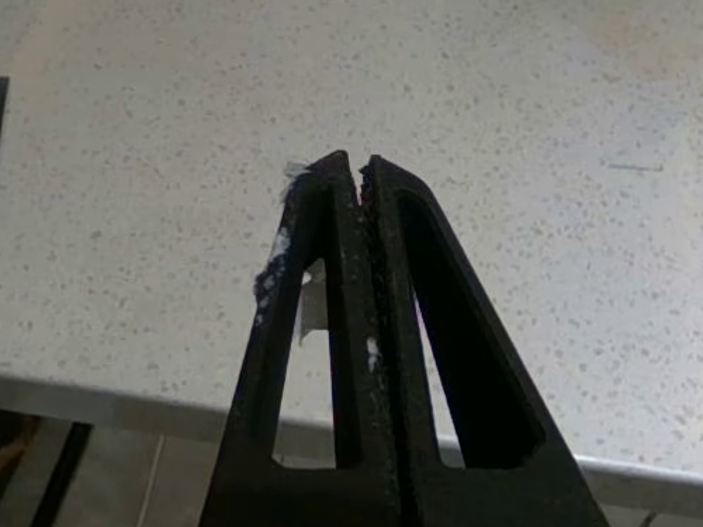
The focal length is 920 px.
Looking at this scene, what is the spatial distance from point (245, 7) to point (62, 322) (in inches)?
8.24

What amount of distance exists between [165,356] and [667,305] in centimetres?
21.2

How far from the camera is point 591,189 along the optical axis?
1.424 feet

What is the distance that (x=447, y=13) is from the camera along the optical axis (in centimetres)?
49.7

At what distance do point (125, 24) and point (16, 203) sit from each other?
0.415 ft

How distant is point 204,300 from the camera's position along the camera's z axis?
386 millimetres

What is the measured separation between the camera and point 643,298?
15.84 inches

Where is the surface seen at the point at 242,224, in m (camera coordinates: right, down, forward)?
(-0.049, -0.018, 0.410)

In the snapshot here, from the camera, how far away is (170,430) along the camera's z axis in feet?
1.263

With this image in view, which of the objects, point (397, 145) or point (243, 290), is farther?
point (397, 145)

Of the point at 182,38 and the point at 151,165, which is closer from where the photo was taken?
the point at 151,165

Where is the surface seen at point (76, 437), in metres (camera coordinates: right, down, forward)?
(-0.372, 0.235, 1.223)

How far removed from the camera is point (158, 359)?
14.57 inches

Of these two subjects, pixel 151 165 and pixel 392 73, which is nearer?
pixel 151 165

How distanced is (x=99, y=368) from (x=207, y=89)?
16.1cm

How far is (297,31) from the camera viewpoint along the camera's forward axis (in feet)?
1.583

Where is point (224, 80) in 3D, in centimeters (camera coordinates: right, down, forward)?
(-6.5, -9.3, 45.9)

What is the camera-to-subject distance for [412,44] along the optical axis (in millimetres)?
482

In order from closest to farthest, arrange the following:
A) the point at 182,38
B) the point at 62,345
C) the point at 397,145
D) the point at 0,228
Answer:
the point at 62,345
the point at 0,228
the point at 397,145
the point at 182,38

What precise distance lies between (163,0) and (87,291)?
188 mm

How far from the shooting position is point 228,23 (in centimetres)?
48.2

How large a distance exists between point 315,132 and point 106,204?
106mm

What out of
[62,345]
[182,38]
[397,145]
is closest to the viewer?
[62,345]
